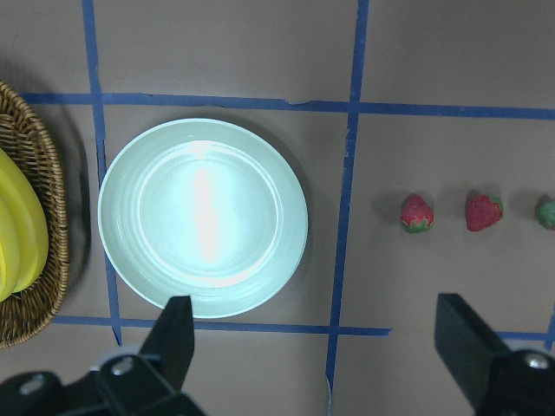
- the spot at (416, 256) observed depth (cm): 41.5
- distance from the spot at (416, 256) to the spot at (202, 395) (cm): 28.8
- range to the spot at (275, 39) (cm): 35.6
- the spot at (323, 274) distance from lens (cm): 42.1
